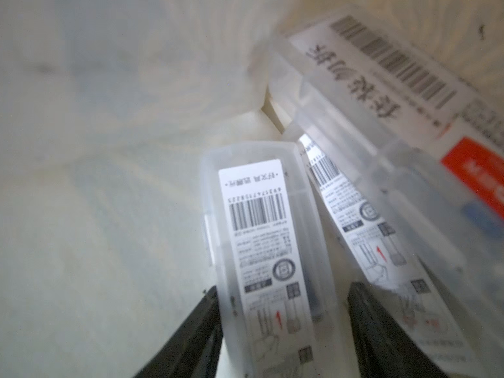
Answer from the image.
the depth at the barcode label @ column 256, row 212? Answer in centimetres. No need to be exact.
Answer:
Approximately 9 centimetres
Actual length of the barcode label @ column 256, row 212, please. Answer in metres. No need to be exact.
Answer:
Approximately 0.02 metres
